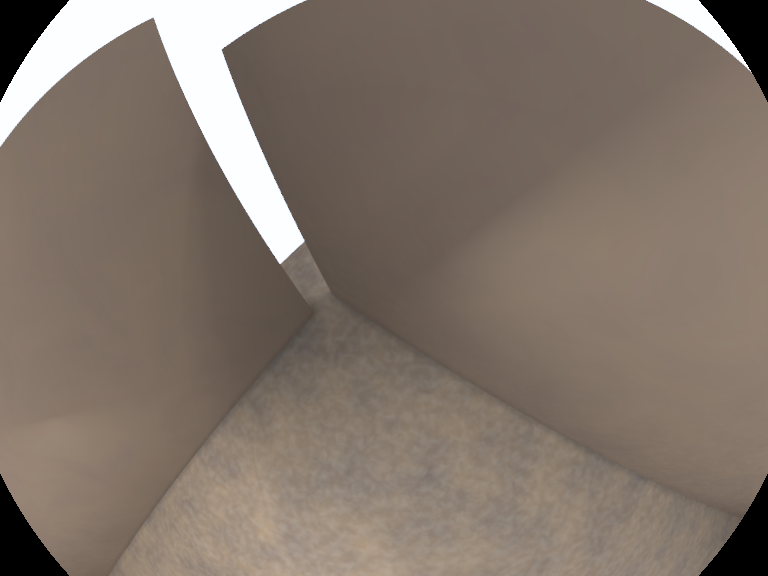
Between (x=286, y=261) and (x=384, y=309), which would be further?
(x=286, y=261)

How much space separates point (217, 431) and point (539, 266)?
160.5cm

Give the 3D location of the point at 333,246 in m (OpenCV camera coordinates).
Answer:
(-0.186, -0.153, 0.926)

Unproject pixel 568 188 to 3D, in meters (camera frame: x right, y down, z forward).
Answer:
(0.247, -0.133, 0.265)

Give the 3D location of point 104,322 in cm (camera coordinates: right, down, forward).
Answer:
(-87.3, 10.8, 45.3)

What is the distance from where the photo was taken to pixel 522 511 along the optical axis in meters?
0.709

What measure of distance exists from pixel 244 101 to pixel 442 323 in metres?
0.945

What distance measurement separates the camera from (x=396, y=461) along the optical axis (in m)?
0.943

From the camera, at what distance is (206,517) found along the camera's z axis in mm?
759

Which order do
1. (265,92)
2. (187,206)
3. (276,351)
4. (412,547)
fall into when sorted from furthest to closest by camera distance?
(276,351) → (412,547) → (187,206) → (265,92)

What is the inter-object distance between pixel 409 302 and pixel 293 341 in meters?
0.782

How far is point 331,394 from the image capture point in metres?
1.149

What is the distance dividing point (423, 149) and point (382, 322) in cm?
95.2

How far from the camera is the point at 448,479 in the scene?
0.867 metres

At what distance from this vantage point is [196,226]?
64.9cm

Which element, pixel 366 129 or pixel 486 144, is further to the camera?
pixel 366 129

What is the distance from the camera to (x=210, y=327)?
85.4cm

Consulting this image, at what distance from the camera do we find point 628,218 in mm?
221

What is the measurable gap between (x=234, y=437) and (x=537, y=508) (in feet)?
5.031

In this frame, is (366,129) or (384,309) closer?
(366,129)

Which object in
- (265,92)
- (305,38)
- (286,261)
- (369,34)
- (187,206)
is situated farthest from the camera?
(286,261)

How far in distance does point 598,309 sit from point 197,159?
1044 millimetres

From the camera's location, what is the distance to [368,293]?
106.0cm
